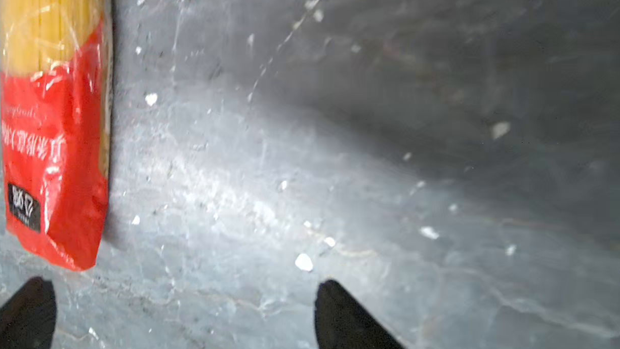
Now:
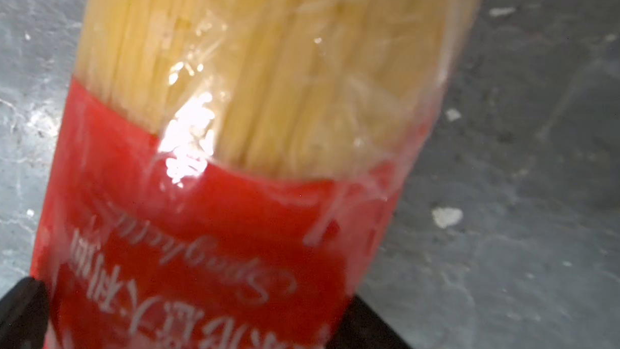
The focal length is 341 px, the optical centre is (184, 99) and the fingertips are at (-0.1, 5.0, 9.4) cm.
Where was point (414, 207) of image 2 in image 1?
[137, 99]
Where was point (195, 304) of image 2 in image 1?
[24, 131]
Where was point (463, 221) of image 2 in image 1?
[158, 99]
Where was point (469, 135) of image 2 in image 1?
[147, 57]
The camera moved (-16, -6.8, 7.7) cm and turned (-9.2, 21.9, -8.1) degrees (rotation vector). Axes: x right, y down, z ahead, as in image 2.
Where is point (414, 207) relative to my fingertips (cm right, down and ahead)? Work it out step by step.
Match in image 1: (137, 99)
Lens distortion: small
With the camera's turn undone = (137, 99) rotated by (9.2, -21.9, 8.1) degrees = (-8, 21)
Parallax in x = -8 - 414 = -422 px
Pixels from centre = -8 - 184 = -192 px
Depth = (focal length * move right - pixels from centre * move ahead) / parallax = (341 * (-16) - (-192) * 7.7) / (-422) = (-5456 - (-1478.4)) / (-422) = -3977.6 / (-422) = 9.4 cm
Right of the camera ~ 6.4 cm
Down from the camera ~ 2.8 cm
Offset = (right, down, depth) - fingertips = (6.4, 2.8, 9.4) - (-0.1, 5.0, 9.4) = (6.5, -2.2, 0.0) cm
Is that point where the fingertips would close? no
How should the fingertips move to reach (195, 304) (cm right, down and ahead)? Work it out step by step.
Match in image 1: (24, 131)
Lens distortion: small
With the camera's turn undone = (24, 131) rotated by (9.2, -21.9, 8.1) degrees = (-183, 35)
Parallax in x = -183 - 195 = -378 px
Pixels from centre = -183 - 184 = -367 px
Depth = (focal length * move right - pixels from centre * move ahead) / parallax = (341 * (-16) - (-367) * 7.7) / (-378) = (-5456 - (-2825.9)) / (-378) = -2630.1 / (-378) = 7.0 cm
Right of the camera ~ 0.2 cm
Down from the camera ~ 3.9 cm
Offset = (right, down, depth) - fingertips = (0.2, 3.9, 7.0) - (-0.1, 5.0, 9.4) = (0.3, -1.1, -2.4) cm
Is that point where the fingertips would close? no
